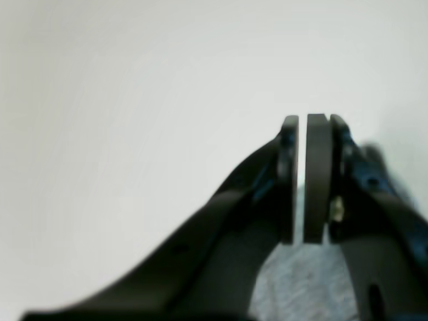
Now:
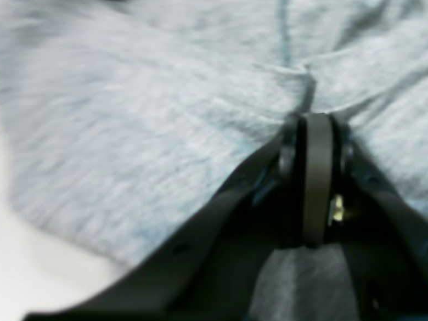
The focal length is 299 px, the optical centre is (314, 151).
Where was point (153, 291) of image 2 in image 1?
on the gripper
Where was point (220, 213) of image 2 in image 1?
on the gripper
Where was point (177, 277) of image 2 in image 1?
on the gripper
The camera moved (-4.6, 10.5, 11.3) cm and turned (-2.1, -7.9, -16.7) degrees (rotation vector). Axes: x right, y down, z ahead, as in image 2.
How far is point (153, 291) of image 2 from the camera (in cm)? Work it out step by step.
In image 1: it moves with the camera, so can't triangulate
Depth ≈ 5.0 cm
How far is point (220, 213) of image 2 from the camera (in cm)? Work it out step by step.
In image 1: it moves with the camera, so can't triangulate
Depth ≈ 7.2 cm
